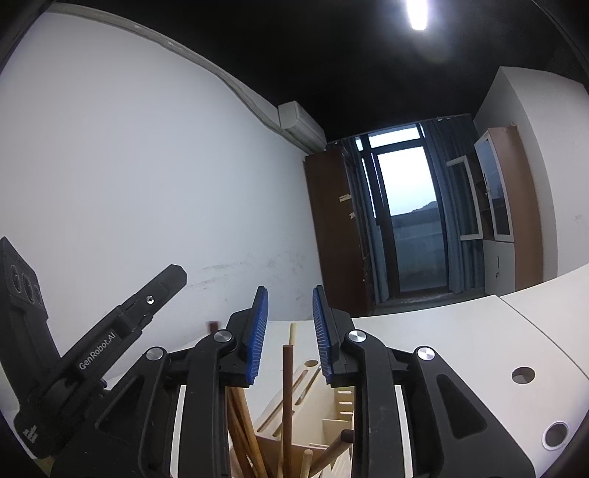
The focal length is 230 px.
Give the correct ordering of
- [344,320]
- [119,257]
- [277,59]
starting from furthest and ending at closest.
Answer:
[277,59] → [119,257] → [344,320]

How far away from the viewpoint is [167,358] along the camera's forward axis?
0.197 feet

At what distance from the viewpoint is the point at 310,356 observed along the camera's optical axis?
572 millimetres

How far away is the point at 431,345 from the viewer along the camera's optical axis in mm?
450

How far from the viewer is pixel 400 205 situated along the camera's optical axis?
8.781ft

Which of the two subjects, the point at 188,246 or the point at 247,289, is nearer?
the point at 188,246

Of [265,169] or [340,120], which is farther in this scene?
[340,120]

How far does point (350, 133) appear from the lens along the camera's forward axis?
268.0 cm

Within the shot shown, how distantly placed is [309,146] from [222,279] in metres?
1.813

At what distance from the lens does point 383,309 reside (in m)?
2.491

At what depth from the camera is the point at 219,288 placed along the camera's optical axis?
102.6 cm

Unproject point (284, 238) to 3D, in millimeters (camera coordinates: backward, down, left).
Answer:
(-1656, -32, 72)

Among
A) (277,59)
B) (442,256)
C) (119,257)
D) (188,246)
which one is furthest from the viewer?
(442,256)

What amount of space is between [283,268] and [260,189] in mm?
568

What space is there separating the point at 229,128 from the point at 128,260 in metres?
1.015

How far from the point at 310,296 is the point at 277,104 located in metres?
1.816

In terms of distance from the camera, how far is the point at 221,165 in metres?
1.169

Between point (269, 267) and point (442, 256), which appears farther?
point (442, 256)

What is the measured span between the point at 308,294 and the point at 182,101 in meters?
1.667

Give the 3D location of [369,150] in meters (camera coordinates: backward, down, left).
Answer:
(-2.783, -1.254, -1.010)

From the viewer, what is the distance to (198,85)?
3.368 ft

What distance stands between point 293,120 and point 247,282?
4.844 ft

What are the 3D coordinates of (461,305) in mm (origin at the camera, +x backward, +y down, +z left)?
(-595, 214, -567)
